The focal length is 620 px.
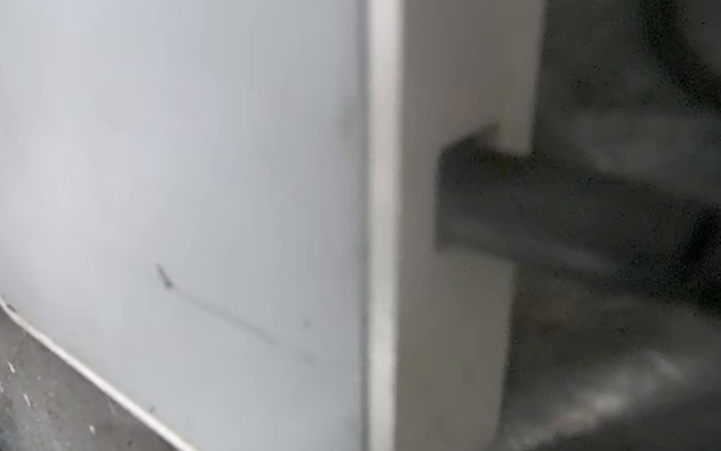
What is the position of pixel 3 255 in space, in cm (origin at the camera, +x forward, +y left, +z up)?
(10.6, 6.6, -0.5)

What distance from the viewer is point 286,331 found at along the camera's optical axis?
59 mm

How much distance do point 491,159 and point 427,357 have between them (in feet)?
0.057

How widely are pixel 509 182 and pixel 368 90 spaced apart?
0.012m

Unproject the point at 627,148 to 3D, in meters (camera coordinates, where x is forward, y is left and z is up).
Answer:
(0.058, -0.022, 0.006)

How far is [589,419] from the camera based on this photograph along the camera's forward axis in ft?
0.222

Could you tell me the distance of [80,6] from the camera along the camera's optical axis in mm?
66

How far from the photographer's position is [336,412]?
2.29 inches

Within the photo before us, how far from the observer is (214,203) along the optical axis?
0.199 ft

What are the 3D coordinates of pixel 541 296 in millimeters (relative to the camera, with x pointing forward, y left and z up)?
(67, -18, -7)

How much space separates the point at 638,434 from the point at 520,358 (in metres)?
0.013

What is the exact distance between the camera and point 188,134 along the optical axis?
0.060m

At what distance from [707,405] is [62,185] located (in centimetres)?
7.8

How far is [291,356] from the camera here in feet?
0.197

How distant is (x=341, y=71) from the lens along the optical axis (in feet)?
0.152

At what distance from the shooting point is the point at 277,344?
6.1 centimetres

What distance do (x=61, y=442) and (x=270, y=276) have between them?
0.177 metres

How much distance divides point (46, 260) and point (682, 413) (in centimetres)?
8.7
